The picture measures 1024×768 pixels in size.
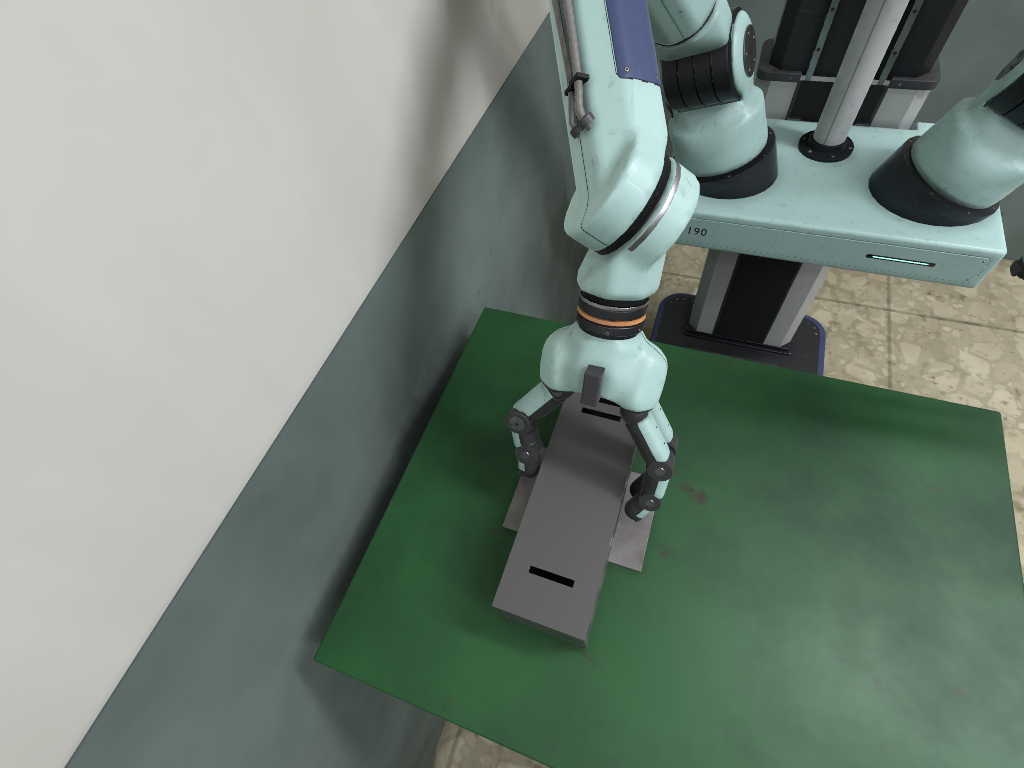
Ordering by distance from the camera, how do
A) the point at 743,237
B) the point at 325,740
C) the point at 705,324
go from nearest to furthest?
the point at 325,740
the point at 743,237
the point at 705,324

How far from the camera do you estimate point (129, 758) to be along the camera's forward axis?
40.4 centimetres

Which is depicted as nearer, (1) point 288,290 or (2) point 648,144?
(2) point 648,144

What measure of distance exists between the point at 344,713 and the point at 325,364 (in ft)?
1.813

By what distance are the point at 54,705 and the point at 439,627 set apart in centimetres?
31.0

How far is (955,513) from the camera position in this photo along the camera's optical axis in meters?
0.550

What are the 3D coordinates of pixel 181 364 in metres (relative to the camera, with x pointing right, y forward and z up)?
(-0.237, 0.369, 0.014)

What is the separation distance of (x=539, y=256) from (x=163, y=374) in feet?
2.947

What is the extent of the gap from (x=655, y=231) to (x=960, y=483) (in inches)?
19.32

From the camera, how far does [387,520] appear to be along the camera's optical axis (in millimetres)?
619

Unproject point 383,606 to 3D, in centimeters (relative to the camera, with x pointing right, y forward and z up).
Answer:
(-14.1, 56.6, -24.5)

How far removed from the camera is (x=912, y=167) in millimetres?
788

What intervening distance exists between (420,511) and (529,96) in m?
0.707

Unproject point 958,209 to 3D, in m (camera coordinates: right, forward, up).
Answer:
(0.664, 0.766, 0.260)

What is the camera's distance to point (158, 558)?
389 millimetres

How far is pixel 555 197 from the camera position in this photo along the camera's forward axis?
1.167 m

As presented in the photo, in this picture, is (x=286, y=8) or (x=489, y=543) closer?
(x=286, y=8)

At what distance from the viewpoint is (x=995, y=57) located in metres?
1.444

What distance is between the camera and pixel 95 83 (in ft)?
0.919

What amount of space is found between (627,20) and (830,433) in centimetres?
49.9

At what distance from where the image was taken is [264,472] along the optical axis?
0.474 m

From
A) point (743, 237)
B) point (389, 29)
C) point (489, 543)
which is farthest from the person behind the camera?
point (743, 237)
